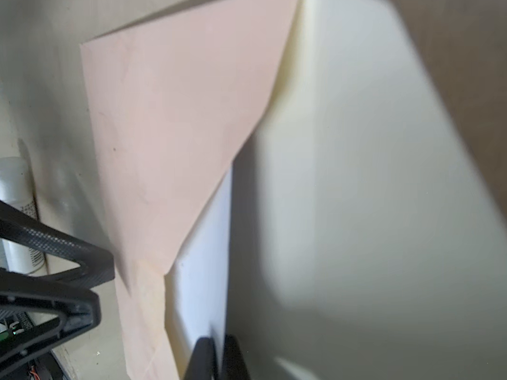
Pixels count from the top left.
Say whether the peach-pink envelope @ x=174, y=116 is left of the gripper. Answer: yes
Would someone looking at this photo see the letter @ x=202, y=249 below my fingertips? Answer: No.
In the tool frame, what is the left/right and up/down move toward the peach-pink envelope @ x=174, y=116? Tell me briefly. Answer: Go 10 mm to the left and 60 mm up.
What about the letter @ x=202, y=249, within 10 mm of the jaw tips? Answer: no
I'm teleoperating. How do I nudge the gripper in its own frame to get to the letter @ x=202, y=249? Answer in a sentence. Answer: Go 3 mm to the left, 25 mm up and 16 mm forward.
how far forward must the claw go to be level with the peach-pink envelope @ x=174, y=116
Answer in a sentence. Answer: The gripper's remaining advance to be level with the peach-pink envelope @ x=174, y=116 is 27 mm.
